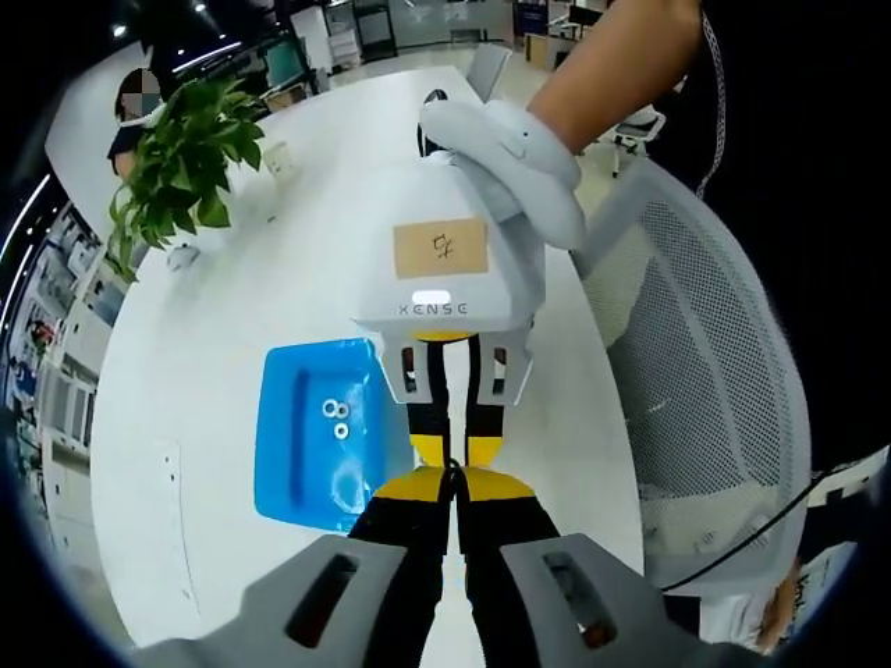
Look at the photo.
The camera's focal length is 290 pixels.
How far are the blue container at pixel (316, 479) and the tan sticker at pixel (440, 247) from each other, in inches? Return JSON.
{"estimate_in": 10.7}
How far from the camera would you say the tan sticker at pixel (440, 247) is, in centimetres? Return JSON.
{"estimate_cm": 7.4}
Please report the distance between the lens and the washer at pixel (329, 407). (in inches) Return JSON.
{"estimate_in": 11.1}
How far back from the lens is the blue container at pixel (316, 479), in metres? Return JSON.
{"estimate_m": 0.246}
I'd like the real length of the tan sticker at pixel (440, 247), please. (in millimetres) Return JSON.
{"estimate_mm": 25}
